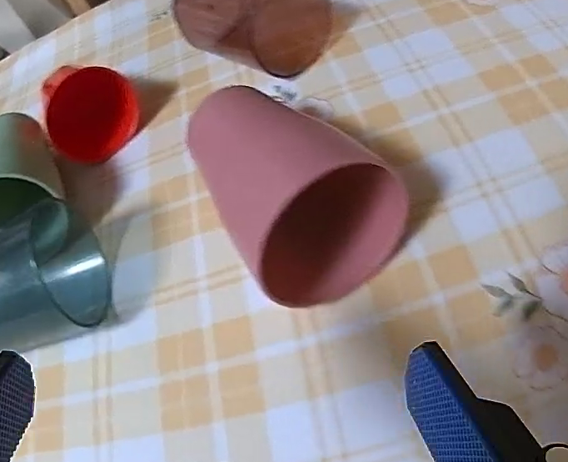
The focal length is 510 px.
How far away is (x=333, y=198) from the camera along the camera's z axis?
0.250 metres

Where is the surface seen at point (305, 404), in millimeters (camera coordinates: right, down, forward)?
(10, 72, 209)

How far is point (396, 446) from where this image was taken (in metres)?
0.188

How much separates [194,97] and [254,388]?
212 millimetres

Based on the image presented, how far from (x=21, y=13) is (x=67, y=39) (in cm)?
9.4

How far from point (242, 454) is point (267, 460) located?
0.012 m

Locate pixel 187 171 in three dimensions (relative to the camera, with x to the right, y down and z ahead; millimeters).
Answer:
(-58, -36, 307)

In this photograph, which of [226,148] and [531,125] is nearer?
[226,148]

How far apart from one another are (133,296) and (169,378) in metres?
0.055

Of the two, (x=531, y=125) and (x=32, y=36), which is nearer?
(x=531, y=125)

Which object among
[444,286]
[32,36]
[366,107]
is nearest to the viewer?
[444,286]

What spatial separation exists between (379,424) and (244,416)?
0.058 metres

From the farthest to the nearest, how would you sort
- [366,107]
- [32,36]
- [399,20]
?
[32,36]
[399,20]
[366,107]

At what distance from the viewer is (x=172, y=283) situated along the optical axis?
0.263 m

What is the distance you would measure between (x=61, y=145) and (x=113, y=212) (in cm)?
6.2

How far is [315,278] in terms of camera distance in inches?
9.19

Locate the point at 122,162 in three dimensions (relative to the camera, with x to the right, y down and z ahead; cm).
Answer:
(-10.8, -4.6, 33.1)

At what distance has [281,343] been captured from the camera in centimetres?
22.8

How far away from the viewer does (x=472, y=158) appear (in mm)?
254

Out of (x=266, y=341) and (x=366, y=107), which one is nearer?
(x=266, y=341)

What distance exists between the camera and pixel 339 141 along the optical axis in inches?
7.82

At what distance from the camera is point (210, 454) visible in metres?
0.206

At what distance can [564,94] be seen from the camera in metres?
0.259
